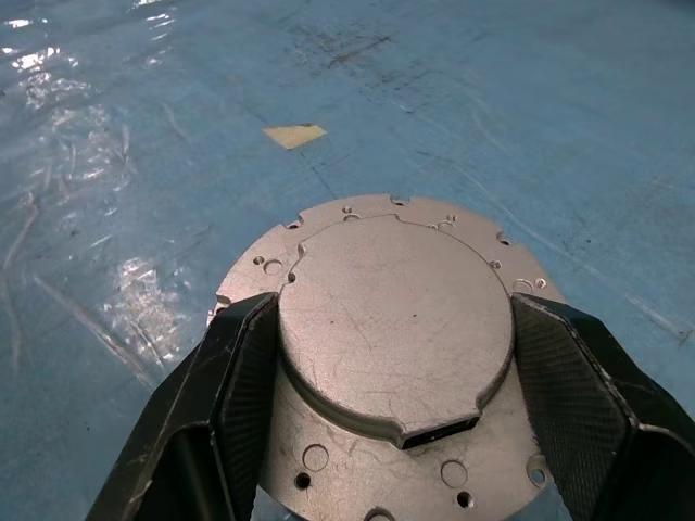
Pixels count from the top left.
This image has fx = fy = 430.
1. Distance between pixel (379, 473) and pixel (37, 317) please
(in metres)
Estimated: 0.146 m.
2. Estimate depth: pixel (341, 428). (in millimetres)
Somewhere near 85 mm.
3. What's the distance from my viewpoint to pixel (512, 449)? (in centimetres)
8.3 cm or so.
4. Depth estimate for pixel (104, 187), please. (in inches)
8.1 in, roughly.
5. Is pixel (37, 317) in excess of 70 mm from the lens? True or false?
true
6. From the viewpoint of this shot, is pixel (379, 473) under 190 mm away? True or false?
true
